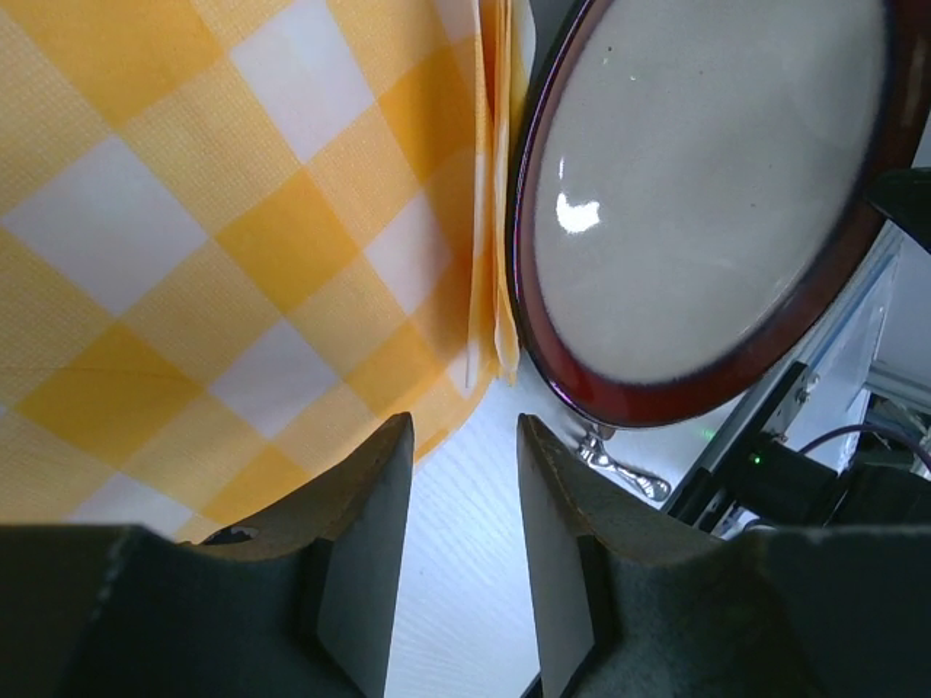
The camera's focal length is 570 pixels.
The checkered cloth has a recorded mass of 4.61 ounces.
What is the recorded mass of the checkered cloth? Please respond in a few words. 4.61 ounces
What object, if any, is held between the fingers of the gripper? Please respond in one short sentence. The gripper is not holding anything between its fingers.
Tell me the sideways distance I'd have to cover to line up with the plate seen at (698, 204). Use m. Roughly is fine. Leave out the unit. Positive means right. 0.10
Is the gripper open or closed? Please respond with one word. Open
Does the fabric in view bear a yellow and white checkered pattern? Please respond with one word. Yes
